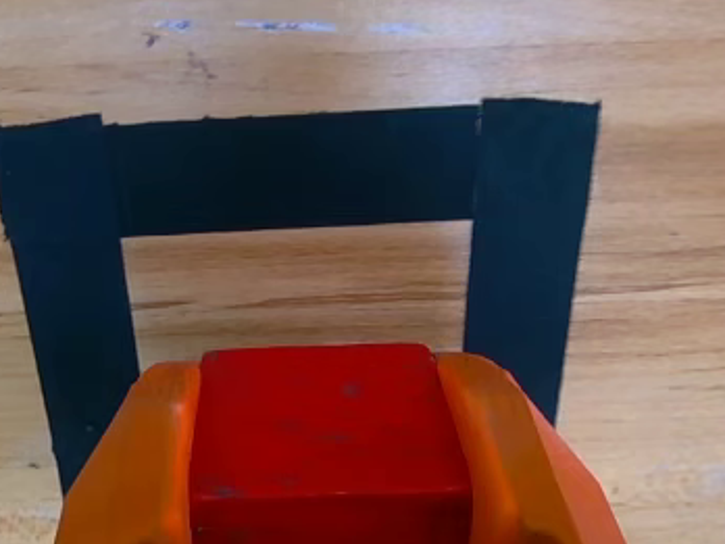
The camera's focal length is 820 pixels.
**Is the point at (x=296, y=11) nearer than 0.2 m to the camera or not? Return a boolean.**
true

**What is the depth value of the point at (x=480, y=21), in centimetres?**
13.6 cm

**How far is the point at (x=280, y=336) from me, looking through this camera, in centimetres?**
15.4 cm

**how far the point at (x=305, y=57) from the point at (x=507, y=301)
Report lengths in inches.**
2.3 in

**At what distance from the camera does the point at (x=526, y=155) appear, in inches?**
5.7 in

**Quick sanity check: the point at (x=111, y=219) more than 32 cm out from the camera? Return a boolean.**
false

